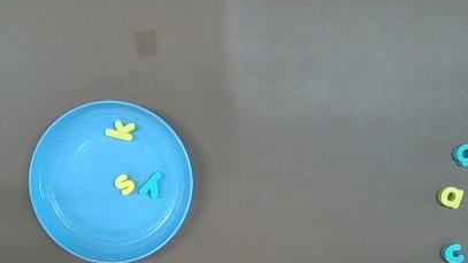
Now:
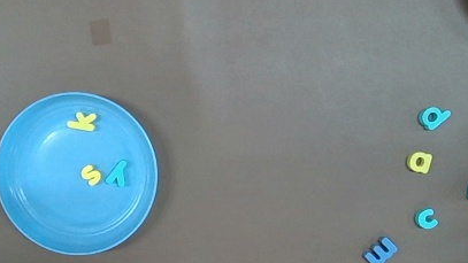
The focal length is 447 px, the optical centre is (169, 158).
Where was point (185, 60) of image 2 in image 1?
[228, 78]
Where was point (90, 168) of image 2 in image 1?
[124, 177]
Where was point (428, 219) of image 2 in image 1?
[455, 254]
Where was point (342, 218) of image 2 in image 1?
[369, 247]
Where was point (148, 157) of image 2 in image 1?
[184, 171]
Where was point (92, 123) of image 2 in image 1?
[130, 133]
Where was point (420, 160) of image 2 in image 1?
[451, 195]
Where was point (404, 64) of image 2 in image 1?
[442, 100]
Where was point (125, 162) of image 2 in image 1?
[160, 174]
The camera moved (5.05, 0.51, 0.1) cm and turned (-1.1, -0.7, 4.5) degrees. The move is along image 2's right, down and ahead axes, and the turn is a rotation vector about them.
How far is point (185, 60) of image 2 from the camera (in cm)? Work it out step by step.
Match in image 1: (228, 78)
Lens distortion: small
Corrected for the turn = (228, 78) rotated by (1.1, 0.7, -4.5) degrees = (227, 64)
Parallax in x = 227 - 185 = 42 px
Pixels from centre = 227 - 169 = 58 px
Depth = (focal length × move right - pixels from centre × move ahead) / parallax = (447 × 5.05 - 58 × 0.1) / 42 = (2257.35 - 5.8) / 42 = 2251.55 / 42 = 53.6 cm
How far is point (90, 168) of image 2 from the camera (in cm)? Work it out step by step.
Match in image 1: (124, 177)
Lens distortion: small
Corrected for the turn = (124, 177) rotated by (1.1, 0.7, -4.5) degrees = (131, 172)
Parallax in x = 131 - 90 = 41 px
Pixels from centre = 131 - 169 = -38 px
Depth = (focal length × move right - pixels from centre × move ahead) / parallax = (447 × 5.05 - (-38) × 0.1) / 41 = (2257.35 - (-3.8)) / 41 = 2261.15 / 41 = 55.2 cm
